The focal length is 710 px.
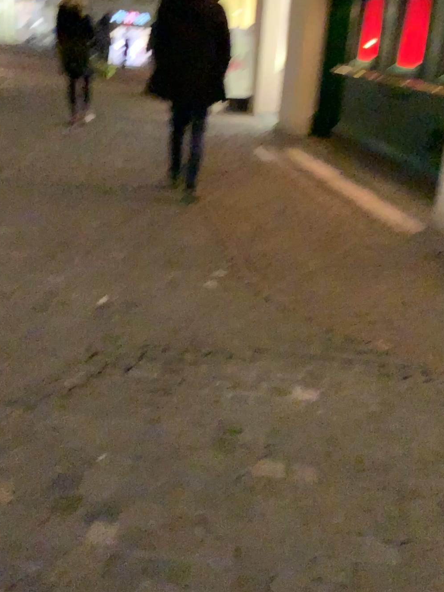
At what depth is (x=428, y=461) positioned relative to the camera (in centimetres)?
226

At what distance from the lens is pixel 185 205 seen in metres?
5.00

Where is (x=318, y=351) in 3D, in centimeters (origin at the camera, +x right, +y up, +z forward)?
(41, -24, 297)

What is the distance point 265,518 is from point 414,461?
61cm

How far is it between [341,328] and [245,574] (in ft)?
5.51

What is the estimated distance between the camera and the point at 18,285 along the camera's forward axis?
3.32 m

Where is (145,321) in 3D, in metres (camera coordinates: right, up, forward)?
(-0.33, -0.11, 3.09)

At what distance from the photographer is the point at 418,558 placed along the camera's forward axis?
71.6 inches

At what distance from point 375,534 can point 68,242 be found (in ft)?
8.64

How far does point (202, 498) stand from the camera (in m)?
1.97

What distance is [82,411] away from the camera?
2.35 m

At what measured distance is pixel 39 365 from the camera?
262cm

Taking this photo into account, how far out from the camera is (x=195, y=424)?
234 centimetres

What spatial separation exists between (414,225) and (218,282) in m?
1.94

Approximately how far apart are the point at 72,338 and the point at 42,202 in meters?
2.08

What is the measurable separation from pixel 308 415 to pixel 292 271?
5.01ft

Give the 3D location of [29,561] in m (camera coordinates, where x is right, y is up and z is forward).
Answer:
(-0.47, -0.64, 1.68)

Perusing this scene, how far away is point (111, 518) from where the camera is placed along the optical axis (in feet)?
6.10
